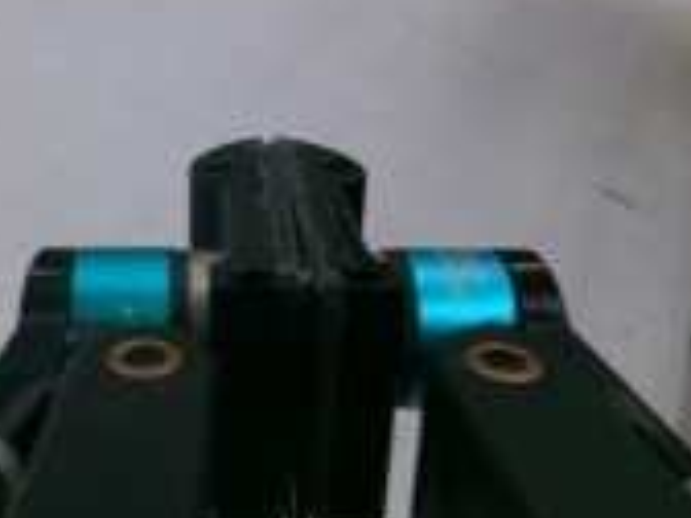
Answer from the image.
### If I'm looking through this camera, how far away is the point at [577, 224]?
The depth is 253 mm.

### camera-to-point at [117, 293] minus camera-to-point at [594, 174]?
Depth difference is -197 mm.

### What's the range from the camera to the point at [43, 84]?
Close to 226 mm.

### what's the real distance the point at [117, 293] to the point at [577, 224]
195 mm

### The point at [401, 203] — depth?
Roughly 237 mm.

